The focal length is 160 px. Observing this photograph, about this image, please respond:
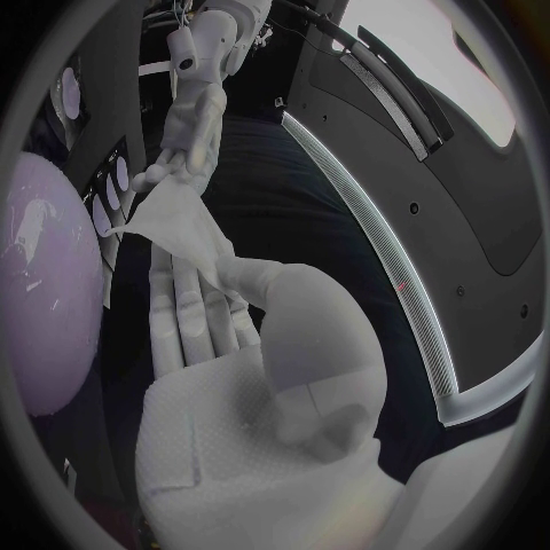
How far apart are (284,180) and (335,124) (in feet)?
4.156

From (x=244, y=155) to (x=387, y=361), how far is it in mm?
1788

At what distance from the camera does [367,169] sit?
1305 millimetres

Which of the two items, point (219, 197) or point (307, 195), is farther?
point (307, 195)

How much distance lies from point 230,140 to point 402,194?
1.758 m

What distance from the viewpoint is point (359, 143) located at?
1.356 m

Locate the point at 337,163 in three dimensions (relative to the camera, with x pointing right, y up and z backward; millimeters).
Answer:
(800, 1074, -1575)

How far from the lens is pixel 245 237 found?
2.738ft

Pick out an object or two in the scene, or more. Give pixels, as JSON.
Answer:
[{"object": "balloon", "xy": [41, 298]}, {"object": "mask", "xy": [182, 225]}]

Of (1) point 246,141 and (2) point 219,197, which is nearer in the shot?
(2) point 219,197

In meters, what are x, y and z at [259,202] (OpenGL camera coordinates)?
(-0.079, 0.402, -1.022)

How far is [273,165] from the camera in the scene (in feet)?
4.497

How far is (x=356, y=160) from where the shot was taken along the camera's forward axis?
1.403 metres

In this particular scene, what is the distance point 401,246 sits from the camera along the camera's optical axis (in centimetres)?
105.0

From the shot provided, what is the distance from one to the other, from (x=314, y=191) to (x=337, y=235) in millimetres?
462

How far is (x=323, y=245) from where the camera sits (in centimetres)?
104.0

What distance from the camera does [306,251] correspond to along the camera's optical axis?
3.125 feet
